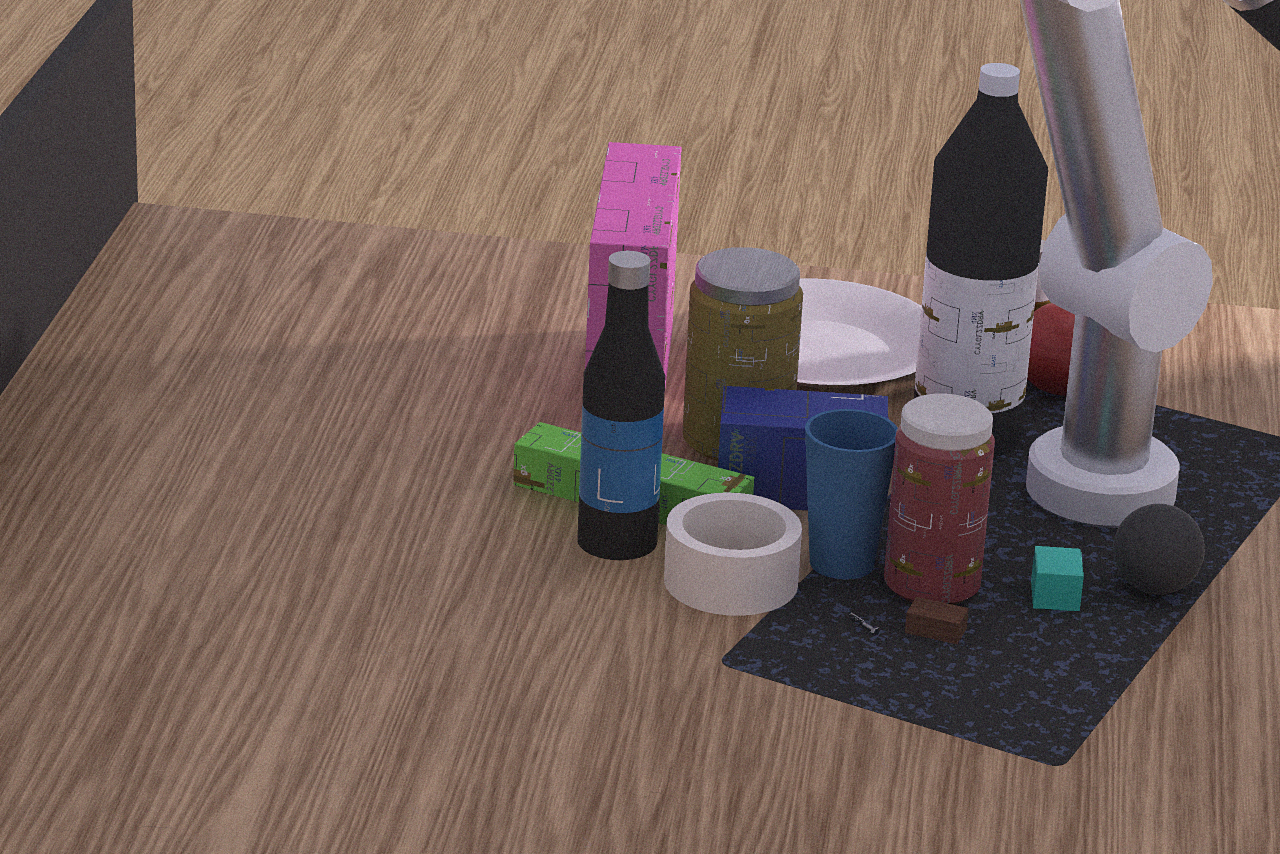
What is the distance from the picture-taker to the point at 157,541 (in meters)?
2.537

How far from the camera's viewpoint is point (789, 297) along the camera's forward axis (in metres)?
2.636

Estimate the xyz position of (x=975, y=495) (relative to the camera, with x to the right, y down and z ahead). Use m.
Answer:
(0.241, 0.049, 2.457)

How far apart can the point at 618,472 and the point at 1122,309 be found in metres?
0.391

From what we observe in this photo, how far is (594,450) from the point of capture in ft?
8.224

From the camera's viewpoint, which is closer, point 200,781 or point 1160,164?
point 200,781

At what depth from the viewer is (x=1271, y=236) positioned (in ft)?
17.310

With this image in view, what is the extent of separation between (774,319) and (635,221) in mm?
140

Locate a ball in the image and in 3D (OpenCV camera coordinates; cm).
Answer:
(1158, 549), at (37.6, 8.9, 248.6)

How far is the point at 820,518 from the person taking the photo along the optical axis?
8.230 ft

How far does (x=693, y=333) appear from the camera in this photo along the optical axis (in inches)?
104.62

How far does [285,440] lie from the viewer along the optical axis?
2.690 metres

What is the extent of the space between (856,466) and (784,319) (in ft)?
0.657

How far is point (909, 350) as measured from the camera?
286.0cm

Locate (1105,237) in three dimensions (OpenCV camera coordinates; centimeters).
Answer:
(34.2, -13.9, 251.6)

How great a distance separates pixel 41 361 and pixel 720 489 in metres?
0.603

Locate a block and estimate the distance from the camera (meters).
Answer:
(936, 620), 2.447 meters

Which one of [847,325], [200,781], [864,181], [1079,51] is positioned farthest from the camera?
[864,181]

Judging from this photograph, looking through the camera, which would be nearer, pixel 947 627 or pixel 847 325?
pixel 947 627
